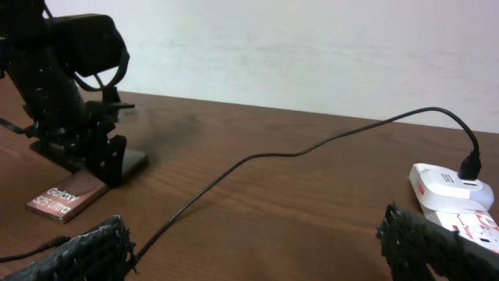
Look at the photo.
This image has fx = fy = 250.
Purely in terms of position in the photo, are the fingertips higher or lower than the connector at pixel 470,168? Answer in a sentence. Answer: In the photo, the fingertips appear lower than the connector at pixel 470,168.
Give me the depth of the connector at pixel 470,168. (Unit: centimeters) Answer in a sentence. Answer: Measured from the camera, the connector at pixel 470,168 is 28.9 cm away.
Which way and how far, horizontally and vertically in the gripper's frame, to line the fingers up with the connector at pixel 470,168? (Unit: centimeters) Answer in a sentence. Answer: Aligning the claw with the connector at pixel 470,168 in the gripper frame takes 25.6 cm right and 7.9 cm down.
